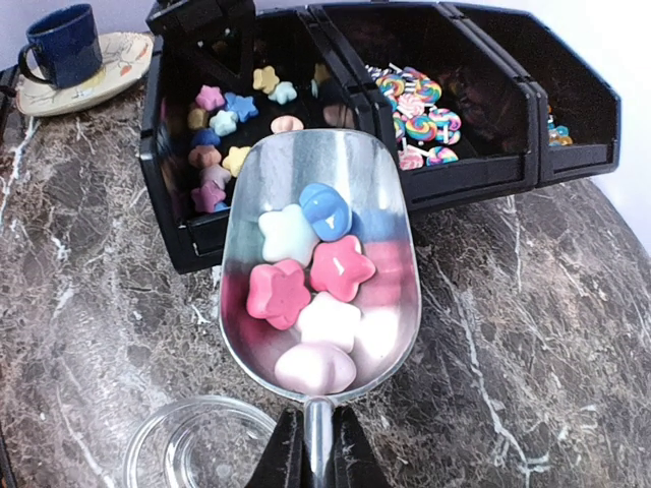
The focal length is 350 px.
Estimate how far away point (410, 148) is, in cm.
25.0
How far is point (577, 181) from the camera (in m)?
0.38
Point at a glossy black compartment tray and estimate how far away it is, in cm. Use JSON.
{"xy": [584, 102], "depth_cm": 23.3}
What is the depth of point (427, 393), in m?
0.22
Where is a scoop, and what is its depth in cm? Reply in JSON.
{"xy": [351, 162], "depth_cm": 13.8}
